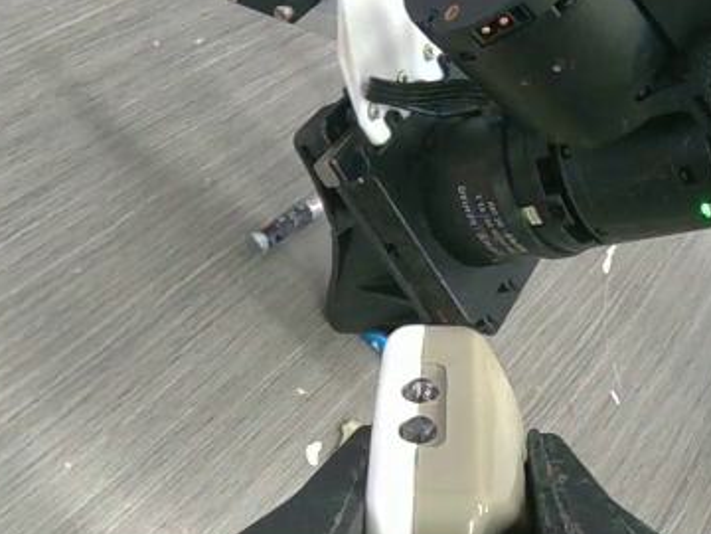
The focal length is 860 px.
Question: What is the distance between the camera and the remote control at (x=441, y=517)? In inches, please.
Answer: 4.0

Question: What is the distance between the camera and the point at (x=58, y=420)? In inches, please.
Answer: 12.9

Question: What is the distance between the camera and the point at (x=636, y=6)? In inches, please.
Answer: 7.6

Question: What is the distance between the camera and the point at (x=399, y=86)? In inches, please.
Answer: 10.9

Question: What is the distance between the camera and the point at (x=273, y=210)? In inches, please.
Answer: 16.1

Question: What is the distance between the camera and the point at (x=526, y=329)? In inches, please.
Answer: 17.6

